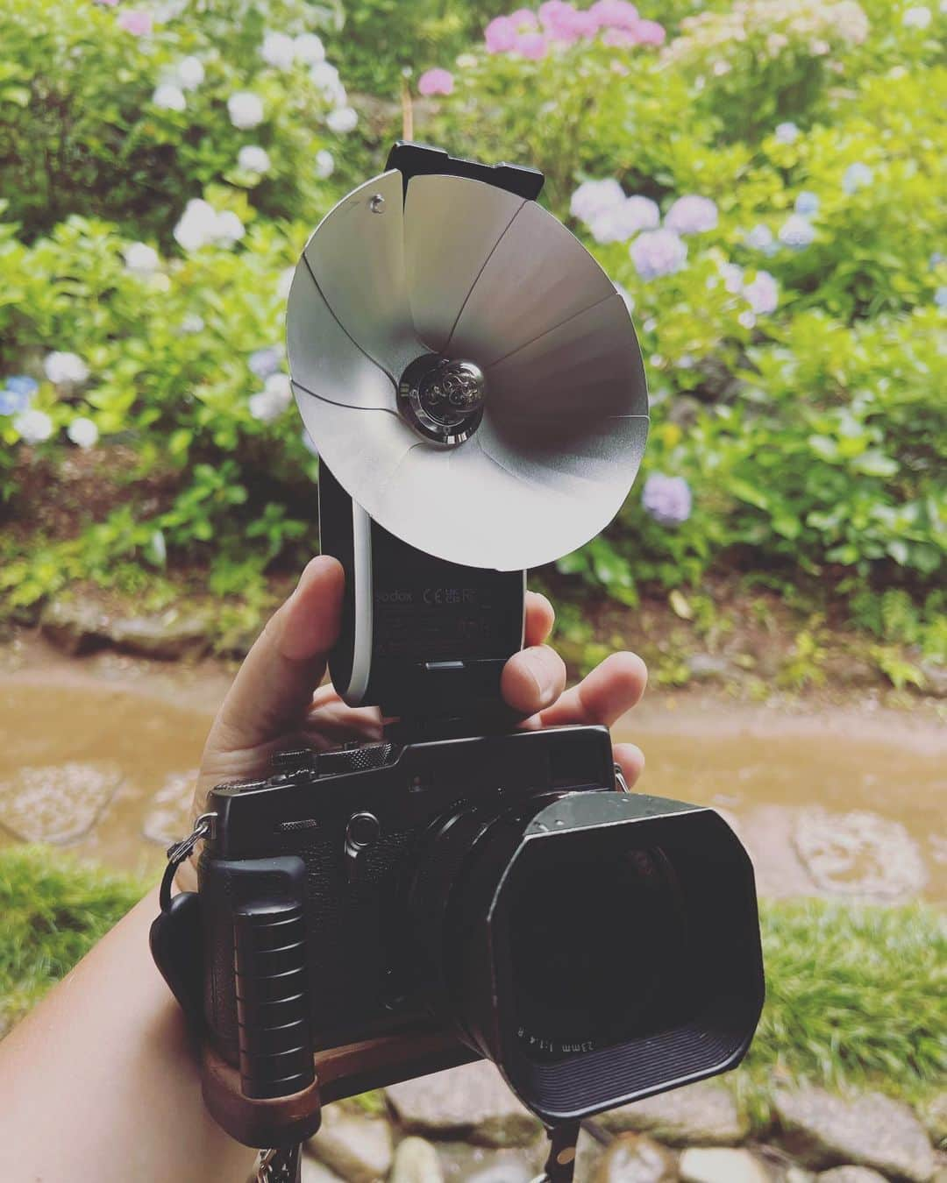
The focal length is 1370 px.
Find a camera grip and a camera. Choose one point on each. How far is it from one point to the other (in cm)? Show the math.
Camera grip: at (271, 999), depth ~ 33.3 cm
Camera: at (429, 633), depth ~ 39.9 cm
Difference across the image ~ 9.4 cm
Depth difference = 39.9 - 33.3 = 6.6 cm
Distance = sqrt(difference across the image**2 + depth difference**2) = sqrt(9.4**2 + 6.6**2) = 11.5 cm
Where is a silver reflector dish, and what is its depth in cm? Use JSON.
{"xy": [467, 371], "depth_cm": 39.6}
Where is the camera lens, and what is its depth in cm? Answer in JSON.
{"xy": [591, 942], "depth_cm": 35.9}
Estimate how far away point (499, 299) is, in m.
0.402
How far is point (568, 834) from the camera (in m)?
0.321
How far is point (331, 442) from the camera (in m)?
0.369
